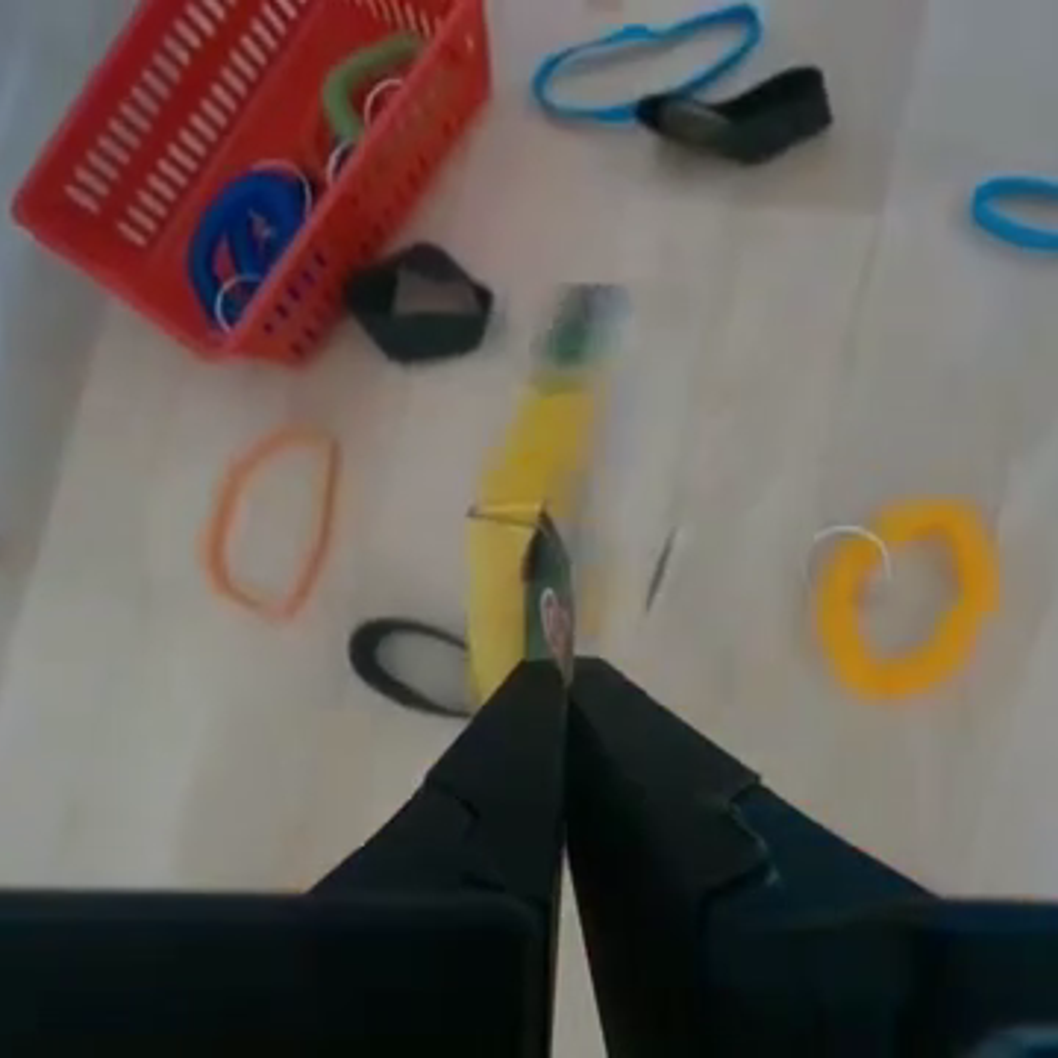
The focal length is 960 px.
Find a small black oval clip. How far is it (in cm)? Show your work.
Pixel: (747, 127)
Endpoints: (666, 137), (828, 106)
Apparent size = sqrt((828 - 666)**2 + (137 - 106)**2) = 165 px
Real size ~ 5.0 cm
Depth = focal length * real size / apparent size = 960 * 5.0 / 165 = 29.1 cm
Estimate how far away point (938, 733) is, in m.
0.264
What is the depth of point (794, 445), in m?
0.289
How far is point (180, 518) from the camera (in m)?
0.355
